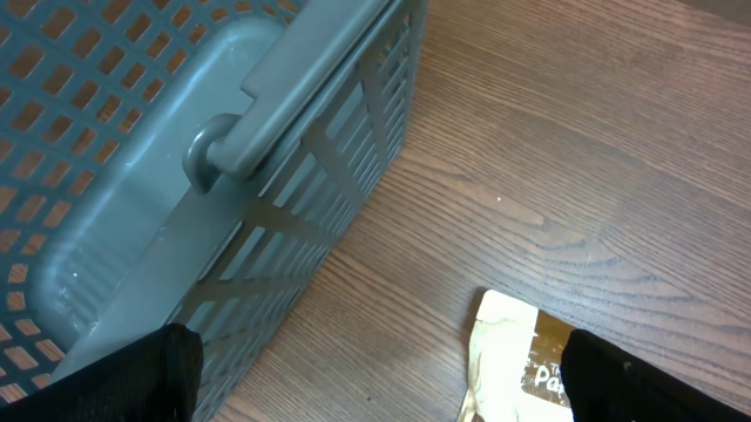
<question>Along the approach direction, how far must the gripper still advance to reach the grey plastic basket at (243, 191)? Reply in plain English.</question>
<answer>Projected onto the approach axis, the distance from the fingertips to the grey plastic basket comes to 0.039 metres.</answer>
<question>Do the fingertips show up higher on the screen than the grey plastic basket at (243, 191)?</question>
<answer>No.</answer>
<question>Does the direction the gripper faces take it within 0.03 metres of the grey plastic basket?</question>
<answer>No</answer>
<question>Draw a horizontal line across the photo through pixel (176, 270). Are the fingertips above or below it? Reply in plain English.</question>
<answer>The fingertips appear below pixel (176, 270) in the photo.</answer>
